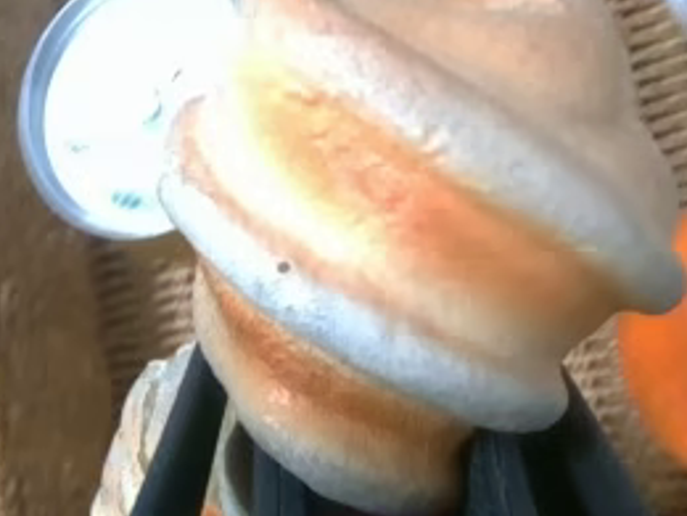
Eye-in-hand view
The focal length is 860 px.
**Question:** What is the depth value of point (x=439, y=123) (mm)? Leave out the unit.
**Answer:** 75

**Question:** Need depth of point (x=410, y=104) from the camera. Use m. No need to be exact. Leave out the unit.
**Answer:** 0.08

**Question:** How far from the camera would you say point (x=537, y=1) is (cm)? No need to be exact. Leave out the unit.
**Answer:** 9

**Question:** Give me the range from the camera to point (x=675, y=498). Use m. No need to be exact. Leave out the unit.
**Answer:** 0.24

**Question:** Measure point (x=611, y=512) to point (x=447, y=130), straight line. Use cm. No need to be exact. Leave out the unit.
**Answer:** 4

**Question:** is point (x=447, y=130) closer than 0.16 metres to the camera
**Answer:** Yep.

